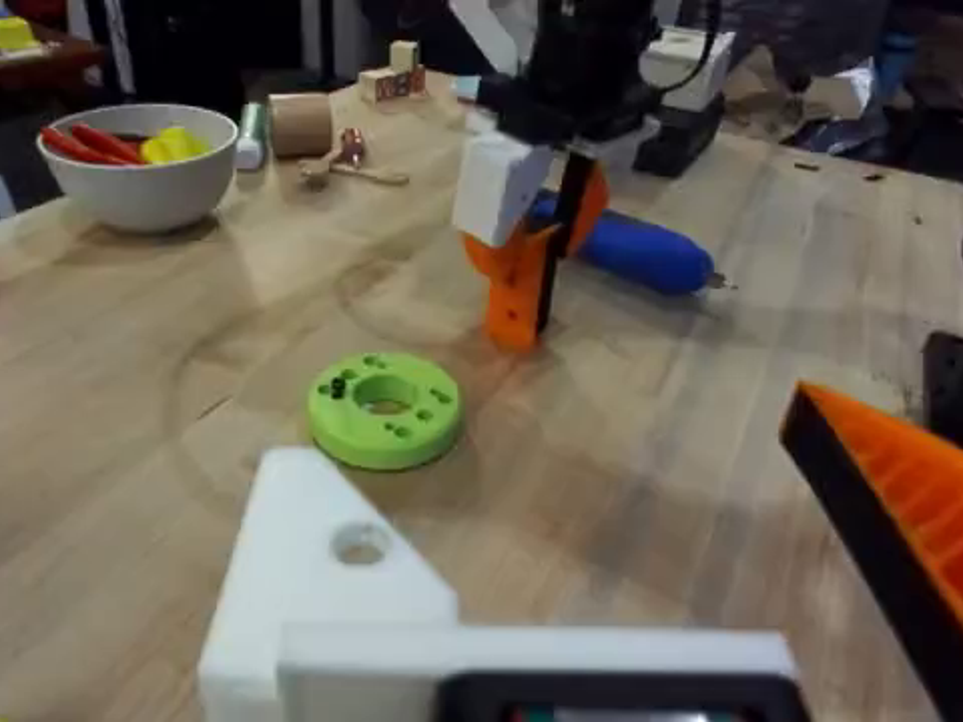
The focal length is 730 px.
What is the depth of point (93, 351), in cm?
47.4
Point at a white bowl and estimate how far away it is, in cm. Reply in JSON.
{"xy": [147, 199], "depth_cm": 55.8}
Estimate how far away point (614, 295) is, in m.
0.571
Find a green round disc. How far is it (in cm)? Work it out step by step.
Location: (384, 400)
Endpoints: (307, 411), (460, 411)
Size in pixels = 460 - 307 = 153 px
Real size ≈ 8.5 cm
Distance = focal length · real size / size in pixels = 730 · 8.5 / 153 = 40.6 cm
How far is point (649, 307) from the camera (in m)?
0.560
